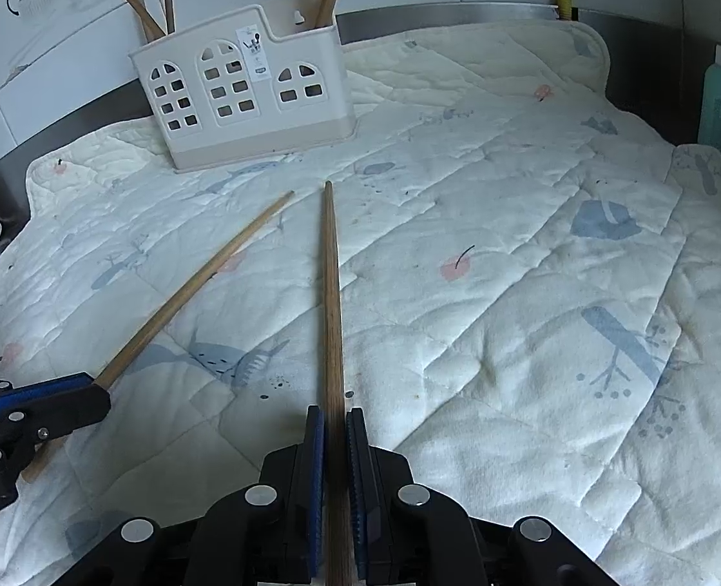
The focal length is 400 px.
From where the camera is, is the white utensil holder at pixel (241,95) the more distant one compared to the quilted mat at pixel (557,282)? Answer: Yes.
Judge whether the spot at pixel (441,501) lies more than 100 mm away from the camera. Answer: No.
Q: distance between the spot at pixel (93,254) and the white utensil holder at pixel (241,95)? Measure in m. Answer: About 0.187 m.
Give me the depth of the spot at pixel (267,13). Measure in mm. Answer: About 305 mm.
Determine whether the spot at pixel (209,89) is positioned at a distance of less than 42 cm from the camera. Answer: Yes.
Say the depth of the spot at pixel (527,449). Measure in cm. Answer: About 11.0 cm.
